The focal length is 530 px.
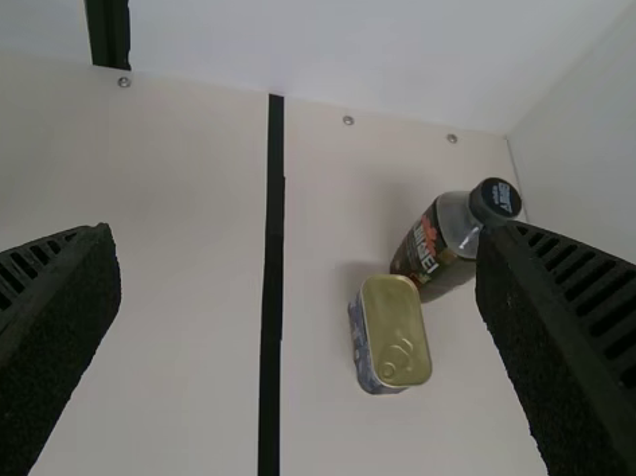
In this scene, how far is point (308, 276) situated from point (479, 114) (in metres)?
0.32

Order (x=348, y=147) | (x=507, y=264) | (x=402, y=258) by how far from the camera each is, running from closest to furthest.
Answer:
(x=507, y=264) < (x=402, y=258) < (x=348, y=147)

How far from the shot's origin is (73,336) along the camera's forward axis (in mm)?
97

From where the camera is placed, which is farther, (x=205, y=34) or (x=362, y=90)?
(x=362, y=90)

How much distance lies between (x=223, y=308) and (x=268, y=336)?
1.87 inches

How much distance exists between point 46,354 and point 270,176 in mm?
484

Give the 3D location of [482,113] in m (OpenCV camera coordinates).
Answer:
(0.208, -0.158, 0.655)

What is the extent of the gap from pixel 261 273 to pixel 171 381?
125 mm

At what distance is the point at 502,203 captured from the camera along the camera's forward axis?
0.41 meters

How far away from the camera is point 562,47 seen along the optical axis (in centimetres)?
56.0

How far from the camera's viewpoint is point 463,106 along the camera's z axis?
642 mm

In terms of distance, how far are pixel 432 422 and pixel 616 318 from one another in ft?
1.45

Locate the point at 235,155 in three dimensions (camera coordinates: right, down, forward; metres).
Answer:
(-0.087, -0.089, 0.563)

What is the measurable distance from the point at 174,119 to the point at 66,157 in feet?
0.38

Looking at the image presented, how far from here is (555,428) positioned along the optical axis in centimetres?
7.8

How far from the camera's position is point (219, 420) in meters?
0.44

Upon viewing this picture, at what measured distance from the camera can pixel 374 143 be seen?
2.049ft

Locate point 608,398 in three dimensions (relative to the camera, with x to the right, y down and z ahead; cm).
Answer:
(3.7, 2.0, 6.7)

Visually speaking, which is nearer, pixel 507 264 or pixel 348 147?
pixel 507 264

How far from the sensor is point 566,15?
0.52 m

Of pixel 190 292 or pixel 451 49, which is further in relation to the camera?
pixel 451 49

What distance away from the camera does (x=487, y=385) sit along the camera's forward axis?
521 millimetres

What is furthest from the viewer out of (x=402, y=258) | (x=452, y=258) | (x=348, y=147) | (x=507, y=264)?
(x=348, y=147)
